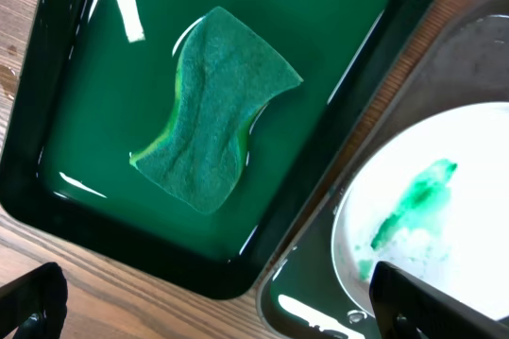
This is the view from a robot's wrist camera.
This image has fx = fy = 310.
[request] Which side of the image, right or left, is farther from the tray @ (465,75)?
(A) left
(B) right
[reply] (A)
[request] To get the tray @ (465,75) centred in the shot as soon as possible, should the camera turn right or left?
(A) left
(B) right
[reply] (B)
